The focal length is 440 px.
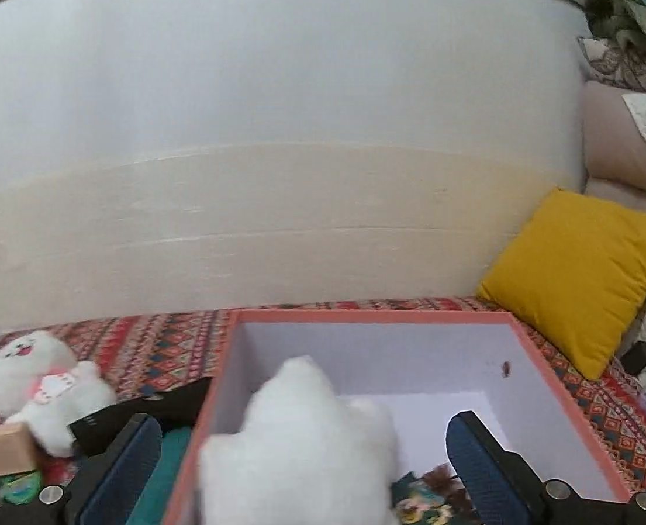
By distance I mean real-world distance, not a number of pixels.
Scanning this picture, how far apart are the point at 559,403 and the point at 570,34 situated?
2.791 feet

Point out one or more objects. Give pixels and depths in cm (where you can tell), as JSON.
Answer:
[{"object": "teal cloth", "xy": [158, 491], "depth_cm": 32.1}, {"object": "big white plush", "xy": [306, 481]}, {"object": "black cloth", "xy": [149, 407]}, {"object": "yellow cushion", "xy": [582, 269], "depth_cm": 67.5}, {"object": "dark printed packet", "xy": [424, 514]}, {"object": "white teddy", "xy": [40, 382], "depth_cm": 42.2}]

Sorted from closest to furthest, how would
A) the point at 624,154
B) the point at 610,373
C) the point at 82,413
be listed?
the point at 82,413
the point at 610,373
the point at 624,154

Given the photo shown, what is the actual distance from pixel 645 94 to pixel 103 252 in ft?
3.59

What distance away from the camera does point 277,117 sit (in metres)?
0.73

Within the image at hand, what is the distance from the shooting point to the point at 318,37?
69.5 cm

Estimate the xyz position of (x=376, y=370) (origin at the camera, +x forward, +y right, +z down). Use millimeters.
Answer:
(537, 69, 139)

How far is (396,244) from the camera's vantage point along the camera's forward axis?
0.85 metres

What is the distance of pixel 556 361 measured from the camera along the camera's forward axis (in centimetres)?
61.6

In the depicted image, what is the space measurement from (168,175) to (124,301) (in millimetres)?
265

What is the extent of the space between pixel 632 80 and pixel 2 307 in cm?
140.5

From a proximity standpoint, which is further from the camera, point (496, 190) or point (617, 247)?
point (496, 190)

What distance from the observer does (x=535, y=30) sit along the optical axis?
745 millimetres

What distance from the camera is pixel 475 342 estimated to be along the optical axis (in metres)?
0.53

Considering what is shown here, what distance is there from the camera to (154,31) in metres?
0.64

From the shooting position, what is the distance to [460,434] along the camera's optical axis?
90 millimetres

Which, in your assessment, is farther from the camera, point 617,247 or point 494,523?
point 617,247

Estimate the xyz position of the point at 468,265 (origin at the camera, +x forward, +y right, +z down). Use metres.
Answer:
(0.895, 0.316, 0.001)
